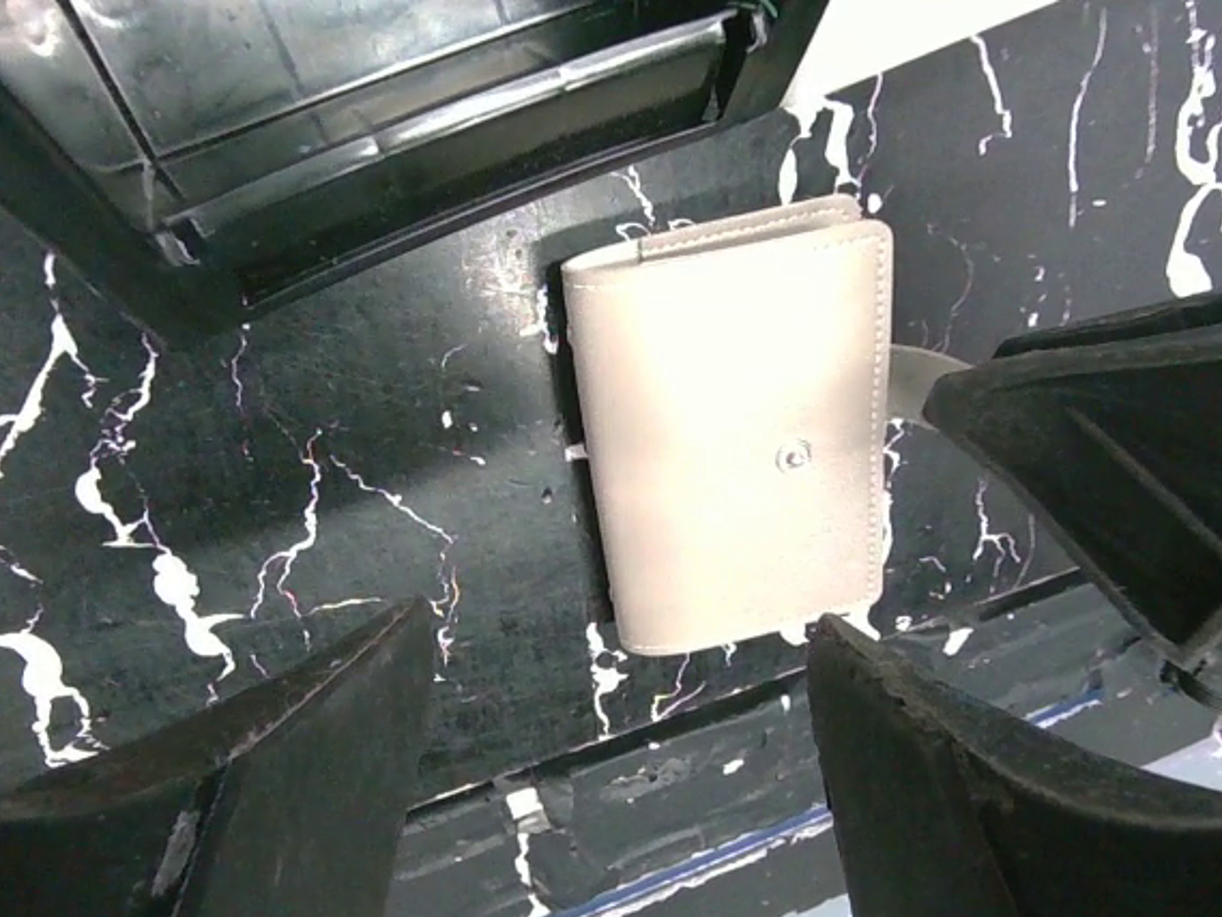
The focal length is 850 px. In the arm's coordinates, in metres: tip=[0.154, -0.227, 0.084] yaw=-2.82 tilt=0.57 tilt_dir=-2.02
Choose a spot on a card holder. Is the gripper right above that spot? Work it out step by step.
Card holder: at (731, 342)
Where the gripper would land: (505, 478)
Offset right in the picture ≈ 0.047 m
Offset up in the picture ≈ 0.034 m
Picture right, in the arm's axes = (cos(yaw), sin(yaw)) = (cos(-2.82), sin(-2.82)) = (-0.949, -0.316)
Picture up, in the arm's axes = (-sin(yaw), cos(yaw)) = (0.316, -0.949)
Move = offset right × picture right + offset up × picture up = 0.047 × (-0.949, -0.316) + 0.034 × (0.316, -0.949) = (-0.034, -0.047) m
Target = tip + move = (0.154, -0.227) + (-0.034, -0.047) = (0.120, -0.274) m
Length of the move = √((-0.034)² + (-0.047)²) = 0.058 m
Lined up (within 0.02 m)? 0.058 ≥ 0.02, so no
